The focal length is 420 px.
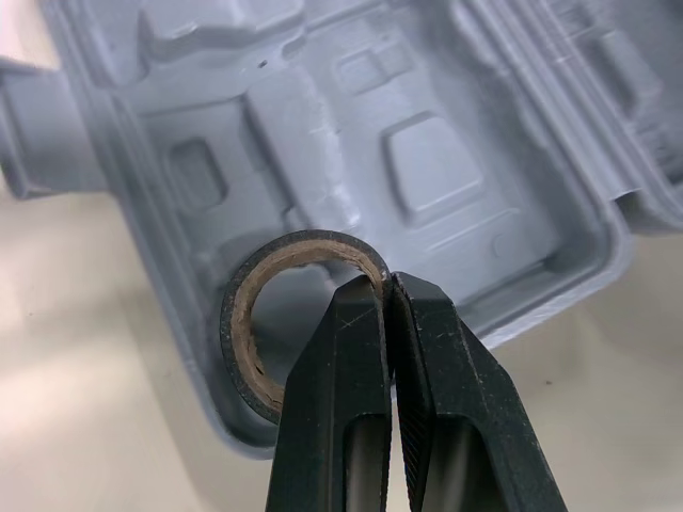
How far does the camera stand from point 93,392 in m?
0.12

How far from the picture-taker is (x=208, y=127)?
124mm

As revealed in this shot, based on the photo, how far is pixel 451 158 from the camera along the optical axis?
127mm

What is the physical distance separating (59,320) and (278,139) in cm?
8.2

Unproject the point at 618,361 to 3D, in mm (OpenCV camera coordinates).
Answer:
(83, 32, 123)

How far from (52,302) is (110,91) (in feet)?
0.21

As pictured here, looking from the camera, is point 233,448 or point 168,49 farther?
point 168,49

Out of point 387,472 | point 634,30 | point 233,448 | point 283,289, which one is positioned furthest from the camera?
point 634,30

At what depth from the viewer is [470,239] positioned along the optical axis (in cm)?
12.2

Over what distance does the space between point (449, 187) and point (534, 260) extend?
0.03 metres

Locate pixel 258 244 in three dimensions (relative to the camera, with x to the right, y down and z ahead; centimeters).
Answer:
(-2.3, -0.3, 11.7)

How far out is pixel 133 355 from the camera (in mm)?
117

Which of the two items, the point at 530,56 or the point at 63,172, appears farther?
the point at 530,56

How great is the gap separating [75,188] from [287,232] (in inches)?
2.17

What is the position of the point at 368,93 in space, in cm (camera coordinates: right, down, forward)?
(0.8, -5.1, 13.1)

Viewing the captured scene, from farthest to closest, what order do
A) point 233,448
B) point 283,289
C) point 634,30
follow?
point 634,30, point 283,289, point 233,448

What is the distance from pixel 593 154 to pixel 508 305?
51 millimetres

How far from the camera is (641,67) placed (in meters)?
0.14

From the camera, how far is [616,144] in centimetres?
11.8

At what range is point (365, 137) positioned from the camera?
0.419 feet

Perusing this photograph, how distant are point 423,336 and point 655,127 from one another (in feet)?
0.41

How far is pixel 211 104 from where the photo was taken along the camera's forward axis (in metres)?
0.13

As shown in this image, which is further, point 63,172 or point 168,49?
point 168,49
